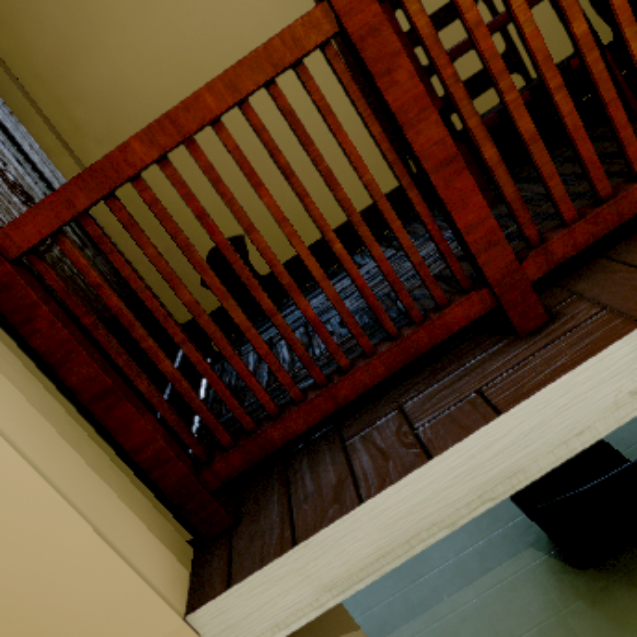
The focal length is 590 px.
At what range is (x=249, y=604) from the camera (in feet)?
4.54

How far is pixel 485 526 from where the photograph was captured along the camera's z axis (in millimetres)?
5231

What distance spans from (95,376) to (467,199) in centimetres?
99

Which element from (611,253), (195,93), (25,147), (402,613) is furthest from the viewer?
(402,613)

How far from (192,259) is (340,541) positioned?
749 mm

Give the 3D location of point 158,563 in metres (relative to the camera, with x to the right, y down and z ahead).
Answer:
(-0.38, 0.59, 1.42)

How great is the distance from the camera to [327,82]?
3.03 meters

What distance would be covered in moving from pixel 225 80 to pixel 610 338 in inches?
40.3

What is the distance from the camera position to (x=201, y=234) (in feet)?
10.4

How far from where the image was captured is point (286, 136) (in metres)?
3.08

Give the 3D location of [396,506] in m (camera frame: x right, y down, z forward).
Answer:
(0.18, 0.43, 1.35)

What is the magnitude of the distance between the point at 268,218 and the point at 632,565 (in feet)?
11.5

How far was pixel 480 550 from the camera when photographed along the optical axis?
5.04 m

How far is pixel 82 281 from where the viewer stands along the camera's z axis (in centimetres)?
238

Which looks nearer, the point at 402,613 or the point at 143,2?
the point at 143,2

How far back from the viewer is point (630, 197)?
4.87 ft

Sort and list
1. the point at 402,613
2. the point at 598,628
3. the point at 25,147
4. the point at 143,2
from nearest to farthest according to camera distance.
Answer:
the point at 25,147, the point at 143,2, the point at 598,628, the point at 402,613

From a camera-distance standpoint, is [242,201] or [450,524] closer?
[450,524]

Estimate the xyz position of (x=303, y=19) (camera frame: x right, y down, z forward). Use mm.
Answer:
(-31, -640, 1293)

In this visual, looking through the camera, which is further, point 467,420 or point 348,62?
point 348,62

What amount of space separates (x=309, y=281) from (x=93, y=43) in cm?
156

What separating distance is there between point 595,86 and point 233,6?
2042 mm

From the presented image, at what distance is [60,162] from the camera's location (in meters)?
2.88
